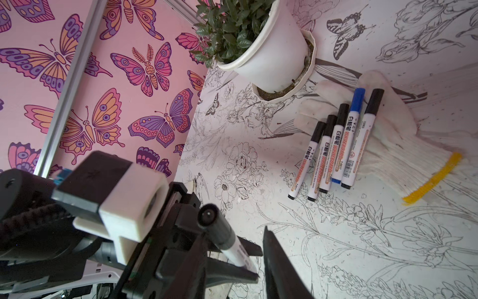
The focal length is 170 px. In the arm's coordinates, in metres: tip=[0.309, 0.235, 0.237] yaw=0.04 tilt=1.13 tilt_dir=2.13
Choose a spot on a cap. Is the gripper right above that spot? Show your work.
Cap: at (219, 227)
Where the gripper would land: (352, 236)
Offset right in the image ≈ -0.002 m
Offset up in the image ≈ 0.007 m
Image right, in the arm's axes = (cos(yaw), sin(yaw)) = (cos(0.04), sin(0.04)) = (0.999, 0.040)
Image up, in the arm's axes = (-sin(yaw), cos(yaw)) = (-0.040, 0.999)
Move = offset right × image right + offset up × image up = -0.002 × (0.999, 0.040) + 0.007 × (-0.040, 0.999) = (-0.002, 0.007) m
Goal = tip + move = (0.309, 0.235) + (-0.002, 0.007) = (0.307, 0.242) m
Length of the move = √((-0.002)² + 0.007²) = 0.007 m
Lined up (within 0.02 m)? 0.007 < 0.02, so yes
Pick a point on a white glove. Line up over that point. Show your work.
White glove: at (403, 155)
Where the gripper would land: (352, 236)
Offset right in the image ≈ 0.082 m
Offset up in the image ≈ 0.089 m
Image right, in the arm's axes = (cos(yaw), sin(yaw)) = (cos(0.04), sin(0.04)) = (0.999, 0.040)
Image up, in the arm's axes = (-sin(yaw), cos(yaw)) = (-0.040, 0.999)
Move = offset right × image right + offset up × image up = 0.082 × (0.999, 0.040) + 0.089 × (-0.040, 0.999) = (0.078, 0.092) m
Goal = tip + move = (0.309, 0.235) + (0.078, 0.092) = (0.387, 0.327) m
Length of the move = √(0.078² + 0.092²) = 0.121 m
Lined up before the move (within 0.02 m)? 0.121 ≥ 0.02, so no
